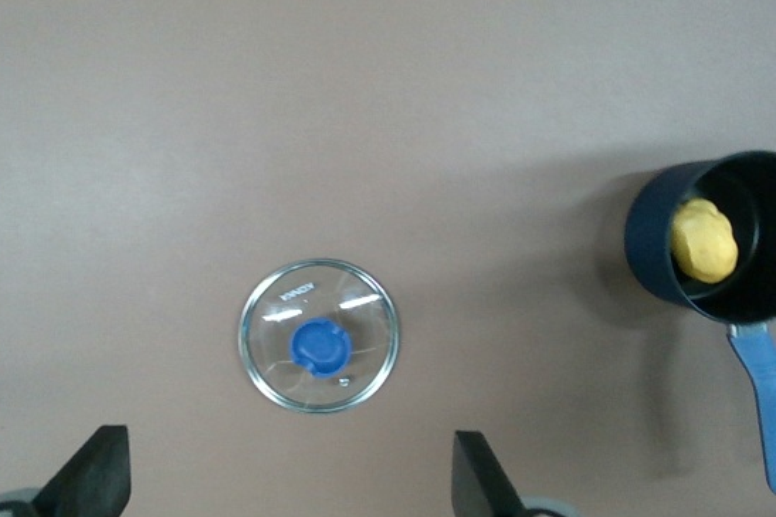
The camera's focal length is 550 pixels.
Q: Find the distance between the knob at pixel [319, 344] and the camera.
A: 55 centimetres
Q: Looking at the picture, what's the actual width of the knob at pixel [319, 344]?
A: 6 centimetres
